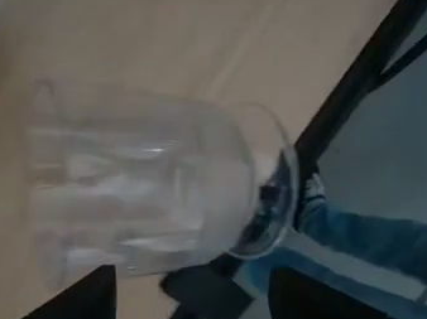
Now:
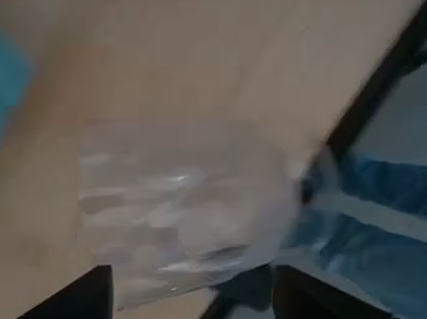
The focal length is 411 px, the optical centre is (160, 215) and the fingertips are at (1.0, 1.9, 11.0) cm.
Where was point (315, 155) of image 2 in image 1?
[282, 152]
